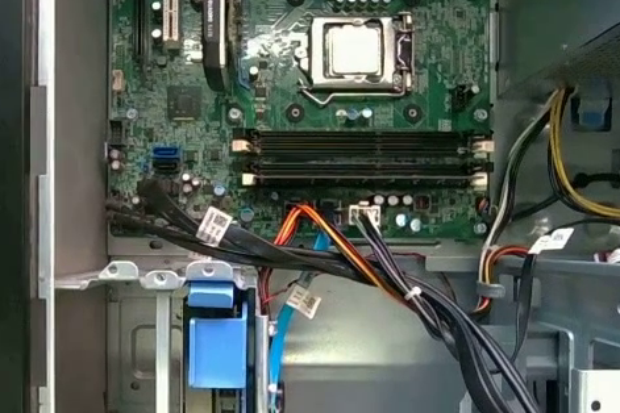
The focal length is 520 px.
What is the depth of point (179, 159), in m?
0.332
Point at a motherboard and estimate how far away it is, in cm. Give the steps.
Position in the image: (295, 66)
Opposite edges: (111, 84), (489, 84)
Size in pixels = 489 - 111 = 378 px
Physical size ≈ 24.3 cm
Distance from the camera = focal length · physical size / size in pixels = 520 · 24.3 / 378 = 33.4 cm
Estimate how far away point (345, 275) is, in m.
0.284
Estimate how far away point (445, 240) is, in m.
0.343
